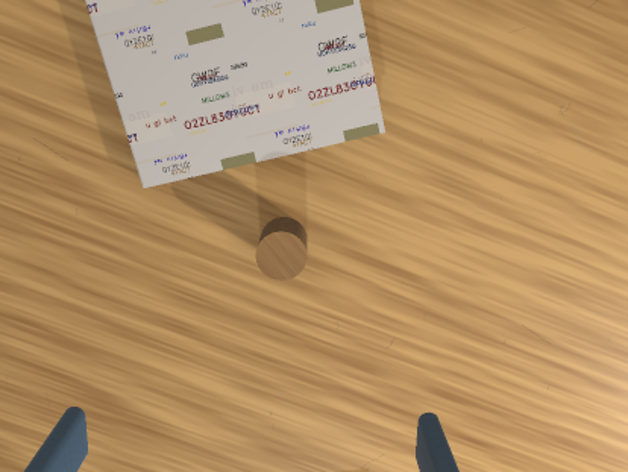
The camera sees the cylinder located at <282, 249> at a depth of 11.8 inches.
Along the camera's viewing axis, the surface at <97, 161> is 12.3 inches out.
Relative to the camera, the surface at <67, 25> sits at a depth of 11.5 inches.
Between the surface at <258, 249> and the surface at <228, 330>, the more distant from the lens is the surface at <228, 330>.
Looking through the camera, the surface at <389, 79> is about 11.9 inches away.
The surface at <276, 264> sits 11.9 inches from the camera.
